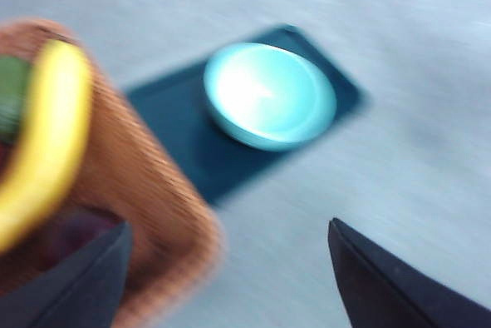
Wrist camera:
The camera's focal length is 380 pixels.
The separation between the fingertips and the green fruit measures 274 millimetres.
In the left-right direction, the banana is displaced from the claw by 151 millimetres to the left.
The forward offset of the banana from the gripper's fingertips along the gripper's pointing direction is 169 millimetres.
